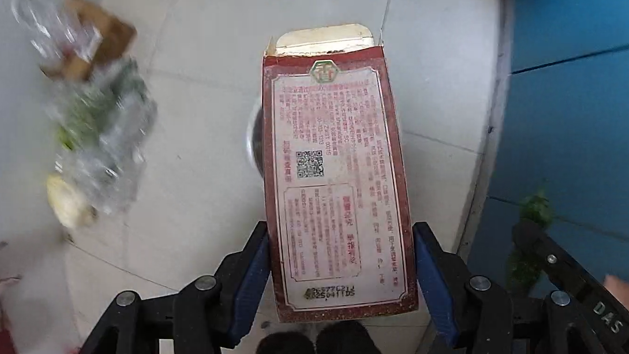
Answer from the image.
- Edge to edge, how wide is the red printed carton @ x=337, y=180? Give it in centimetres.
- 5.8 centimetres
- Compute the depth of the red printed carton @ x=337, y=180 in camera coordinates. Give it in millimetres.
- 115 millimetres
